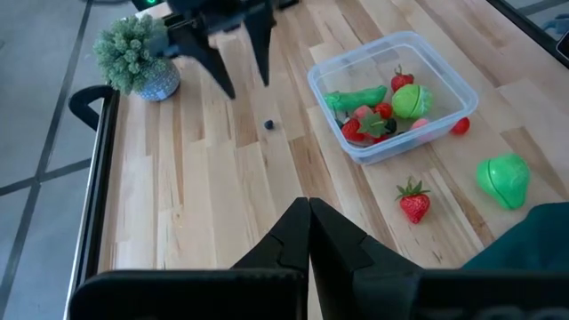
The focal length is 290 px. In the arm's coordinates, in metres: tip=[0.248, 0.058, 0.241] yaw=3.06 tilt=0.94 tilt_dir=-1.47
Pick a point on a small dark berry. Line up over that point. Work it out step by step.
Small dark berry: at (269, 124)
Spot straight below the gripper: (354, 299)
Error right in the picture ~ -0.101 m
Error up in the picture ~ 0.261 m
Picture right, in the arm's axes = (cos(yaw), sin(yaw)) = (cos(3.06), sin(3.06)) = (-0.997, 0.082)
Picture up, in the arm's axes = (-sin(yaw), cos(yaw)) = (-0.082, -0.997)
Move = error right * picture right + error up * picture up = -0.101 * (-0.997, 0.082) + 0.261 * (-0.082, -0.997) = (0.079, -0.268) m
Target = tip + move = (0.248, 0.058) + (0.079, -0.268) = (0.327, -0.210) m
Distance to move = sqrt(0.079**2 + (-0.268)**2) = 0.279 m
Lined up already (within 0.02 m)? 0.279 >= 0.02, so no
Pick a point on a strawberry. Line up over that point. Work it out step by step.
Strawberry: at (413, 203)
Spot straight below the gripper: (354, 299)
Error right in the picture ~ 0.081 m
Error up in the picture ~ 0.096 m
Picture right, in the arm's axes = (cos(yaw), sin(yaw)) = (cos(3.06), sin(3.06)) = (-0.997, 0.082)
Picture up, in the arm's axes = (-sin(yaw), cos(yaw)) = (-0.082, -0.997)
Move = error right * picture right + error up * picture up = 0.081 * (-0.997, 0.082) + 0.096 * (-0.082, -0.997) = (-0.089, -0.089) m
Target = tip + move = (0.248, 0.058) + (-0.089, -0.089) = (0.159, -0.031) m
Distance to move = sqrt((-0.089)**2 + (-0.089)**2) = 0.126 m
Lined up already (within 0.02 m)? 0.126 >= 0.02, so no
